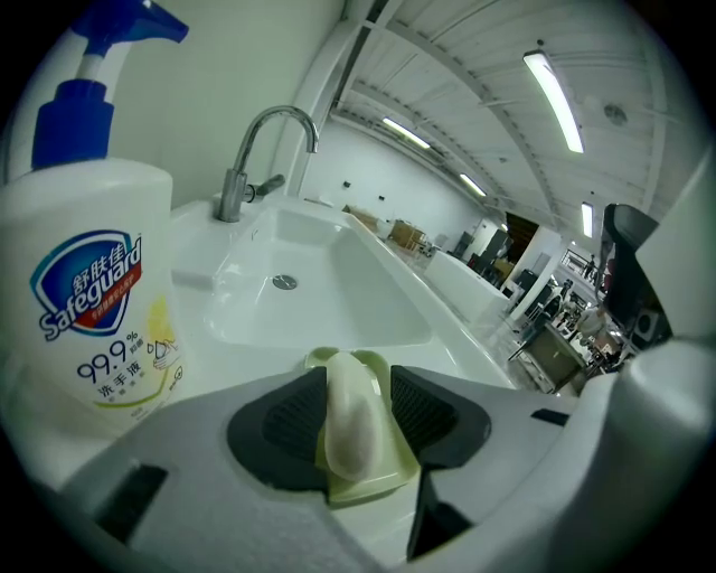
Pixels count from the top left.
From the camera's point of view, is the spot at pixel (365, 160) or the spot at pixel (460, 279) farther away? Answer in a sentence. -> The spot at pixel (365, 160) sits farther back.
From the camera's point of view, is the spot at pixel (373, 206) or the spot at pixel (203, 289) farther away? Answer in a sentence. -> The spot at pixel (373, 206) sits farther back.
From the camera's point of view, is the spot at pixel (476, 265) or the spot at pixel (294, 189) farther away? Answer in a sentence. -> The spot at pixel (476, 265) sits farther back.
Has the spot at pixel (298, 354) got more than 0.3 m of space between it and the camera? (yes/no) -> no
